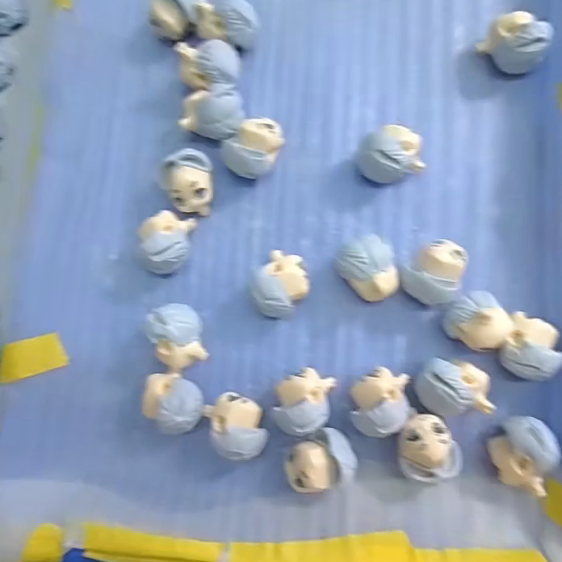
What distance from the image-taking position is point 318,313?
0.207m

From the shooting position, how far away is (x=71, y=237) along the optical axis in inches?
8.06

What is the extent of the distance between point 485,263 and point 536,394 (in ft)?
0.198

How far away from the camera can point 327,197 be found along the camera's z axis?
212 millimetres

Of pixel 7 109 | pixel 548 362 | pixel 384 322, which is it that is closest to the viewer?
pixel 548 362

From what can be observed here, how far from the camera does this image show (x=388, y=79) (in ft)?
0.726

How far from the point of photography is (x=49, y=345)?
0.197 m

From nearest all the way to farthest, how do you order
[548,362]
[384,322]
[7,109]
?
[548,362] < [384,322] < [7,109]

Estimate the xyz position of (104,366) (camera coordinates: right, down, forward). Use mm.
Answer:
(-82, 39, 208)

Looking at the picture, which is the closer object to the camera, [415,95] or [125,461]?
[125,461]

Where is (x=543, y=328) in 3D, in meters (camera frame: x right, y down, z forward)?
(0.109, 0.020, 0.187)

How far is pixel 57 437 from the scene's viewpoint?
0.193 m

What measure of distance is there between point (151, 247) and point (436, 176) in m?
0.135

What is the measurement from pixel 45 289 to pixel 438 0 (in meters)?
0.234

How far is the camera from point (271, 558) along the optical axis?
0.568ft

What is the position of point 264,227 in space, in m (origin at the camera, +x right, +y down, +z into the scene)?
(-0.008, -0.025, 0.216)

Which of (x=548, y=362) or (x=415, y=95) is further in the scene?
(x=415, y=95)

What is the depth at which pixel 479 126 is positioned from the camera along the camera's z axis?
0.708ft

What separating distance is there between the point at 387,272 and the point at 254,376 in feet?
0.250

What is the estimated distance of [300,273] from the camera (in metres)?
0.195

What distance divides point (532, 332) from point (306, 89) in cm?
15.0

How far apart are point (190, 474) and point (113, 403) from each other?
48mm
